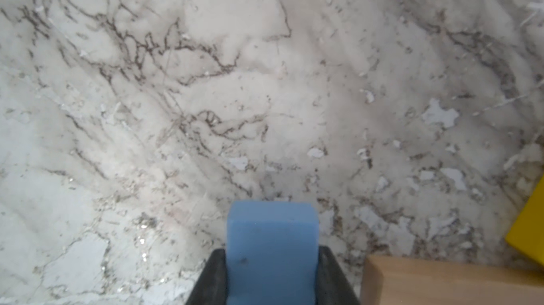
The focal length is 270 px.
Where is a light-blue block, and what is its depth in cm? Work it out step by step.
Location: (271, 228)
Endpoints: (228, 277), (315, 279)
Size in the image = √((315 - 228)² + (279 - 277)²) = 87 px
Physical size ≈ 2.7 cm
Depth = focal length × physical size / size in the image = 270 × 2.7 / 87 = 8.4 cm
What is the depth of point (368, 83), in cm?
11.9
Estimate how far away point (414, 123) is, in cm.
12.1
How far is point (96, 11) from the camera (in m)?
0.111
